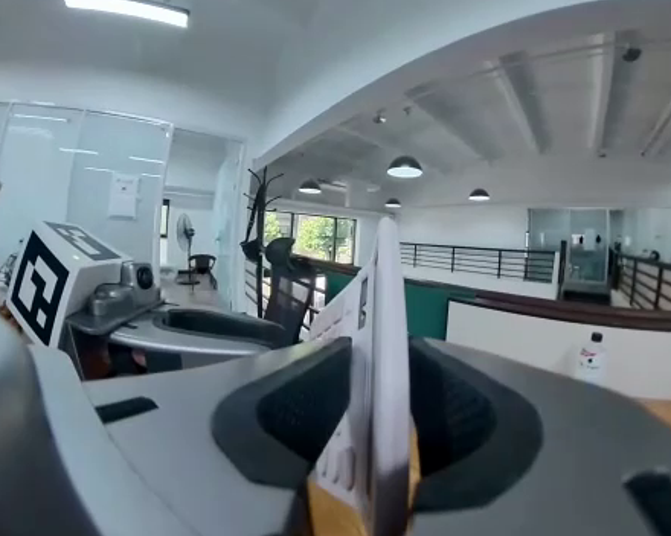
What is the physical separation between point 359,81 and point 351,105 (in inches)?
8.30

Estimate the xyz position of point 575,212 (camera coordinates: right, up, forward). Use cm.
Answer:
(529.7, 102.4, 332.4)

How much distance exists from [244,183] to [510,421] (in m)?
3.370

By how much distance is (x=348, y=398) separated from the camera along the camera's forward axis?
4.44 inches

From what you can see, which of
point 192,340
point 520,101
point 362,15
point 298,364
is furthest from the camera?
point 520,101

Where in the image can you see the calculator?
[385,344]

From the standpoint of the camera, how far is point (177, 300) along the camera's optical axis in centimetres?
342.7

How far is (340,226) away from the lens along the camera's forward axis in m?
6.612

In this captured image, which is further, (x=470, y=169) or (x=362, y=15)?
(x=470, y=169)

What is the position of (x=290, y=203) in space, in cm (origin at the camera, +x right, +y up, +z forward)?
(-118.1, 162.1, 575.4)

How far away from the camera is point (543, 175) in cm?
355.0

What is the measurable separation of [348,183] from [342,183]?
179mm

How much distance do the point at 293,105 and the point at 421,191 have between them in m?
4.966

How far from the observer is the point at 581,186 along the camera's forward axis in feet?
9.652

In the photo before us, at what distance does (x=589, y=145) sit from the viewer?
2456mm

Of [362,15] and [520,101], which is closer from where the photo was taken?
[362,15]

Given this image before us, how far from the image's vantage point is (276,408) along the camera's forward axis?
7.2cm

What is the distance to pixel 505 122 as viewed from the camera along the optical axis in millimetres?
2866
